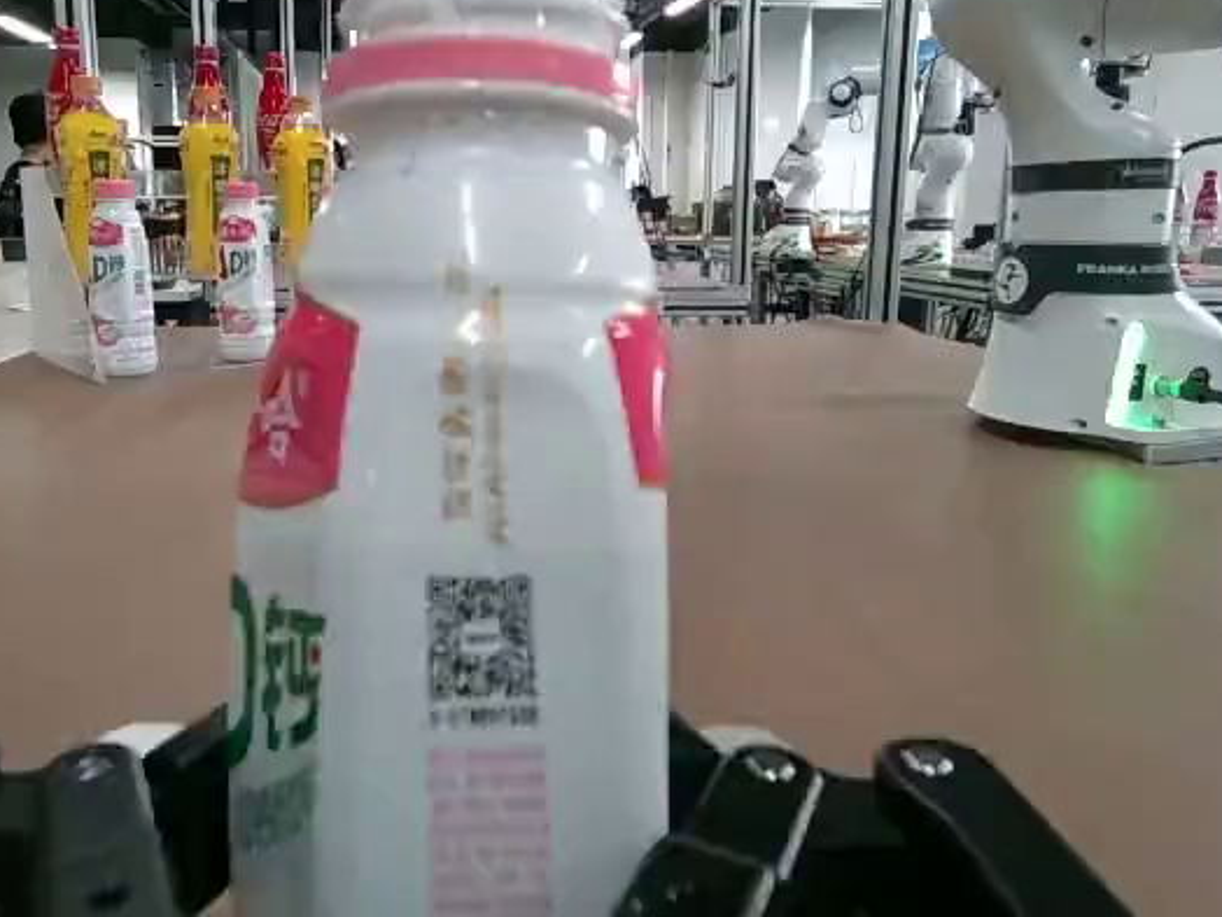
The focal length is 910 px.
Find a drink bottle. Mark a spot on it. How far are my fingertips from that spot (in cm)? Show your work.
Where the fingertips would meet: at (464, 664), depth ~ 15.6 cm
Drink bottle: at (451, 568), depth ~ 9.8 cm
Forward = object depth - fingertip depth = 9.8 - 15.6 = -5.8 cm
Right of the fingertips ~ 0.2 cm
Down from the fingertips ~ -2.9 cm
Distance = sqrt(forward**2 + right**2 + down**2) = sqrt((-5.8)**2 + 0.2**2 + (-2.9)**2) = 6.5 cm
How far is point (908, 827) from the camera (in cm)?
9.2
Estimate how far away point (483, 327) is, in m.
0.10
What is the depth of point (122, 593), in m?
0.41
